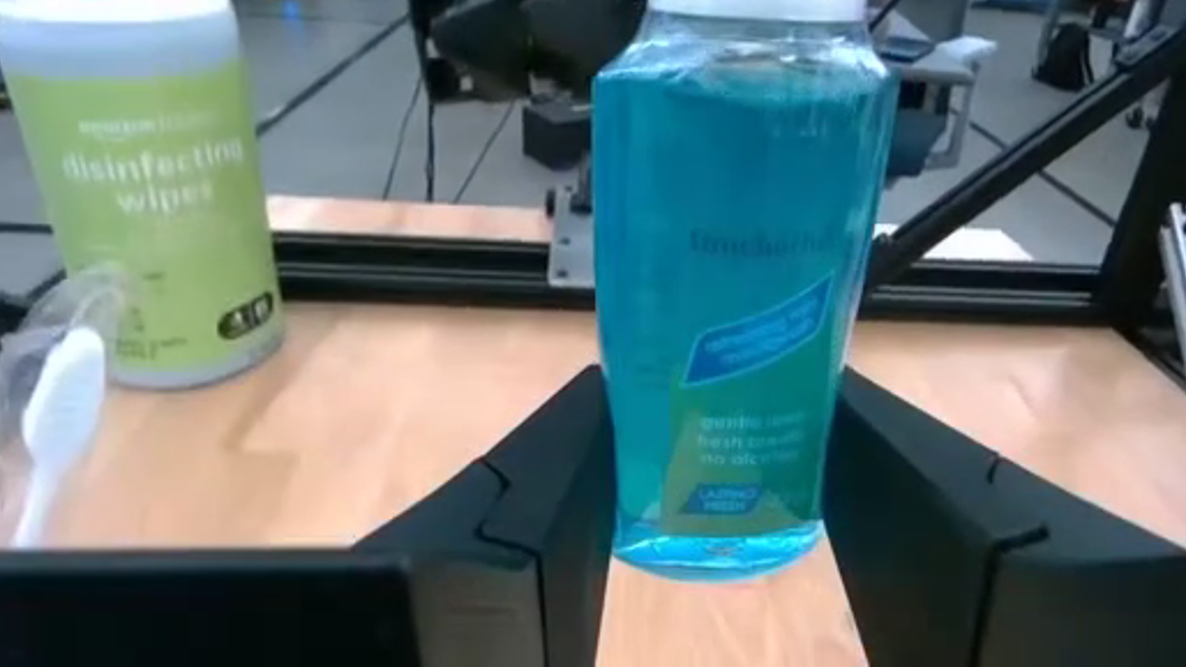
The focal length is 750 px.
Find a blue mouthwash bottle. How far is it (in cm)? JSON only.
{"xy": [746, 275], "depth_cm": 7.7}
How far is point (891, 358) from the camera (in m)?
0.510
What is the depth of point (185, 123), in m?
0.366
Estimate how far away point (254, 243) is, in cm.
43.2
